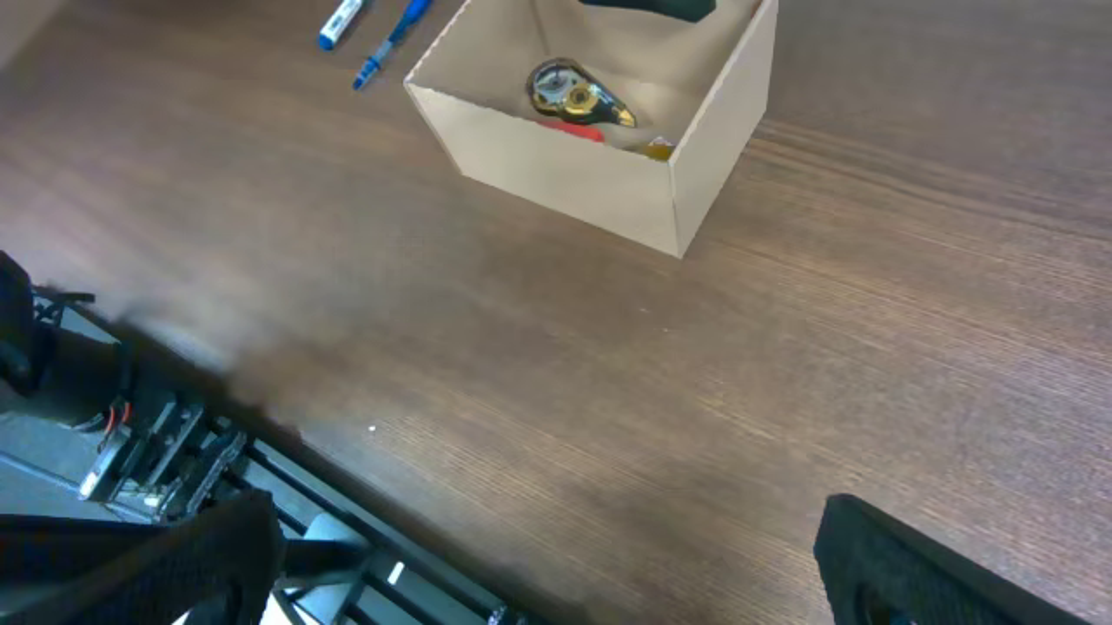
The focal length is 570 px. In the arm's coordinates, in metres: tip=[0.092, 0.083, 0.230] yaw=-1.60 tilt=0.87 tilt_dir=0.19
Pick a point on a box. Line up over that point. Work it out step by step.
Box: at (574, 165)
Where the gripper would land: (661, 545)
Error right in the image ≈ -0.032 m
Error up in the image ≈ 0.208 m
Image right, in the arm's axes = (cos(yaw), sin(yaw)) = (cos(-1.60), sin(-1.60)) = (-0.029, -1.000)
Image up, in the arm's axes = (-sin(yaw), cos(yaw)) = (1.000, -0.029)
Move = error right × image right + error up × image up = -0.032 × (-0.029, -1.000) + 0.208 × (1.000, -0.029) = (0.209, 0.026) m
Goal = tip + move = (0.092, 0.083) + (0.209, 0.026) = (0.301, 0.109) m
Length of the move = √(0.209² + 0.026²) = 0.211 m
Lined up before the move (within 0.02 m)? 0.211 ≥ 0.02, so no
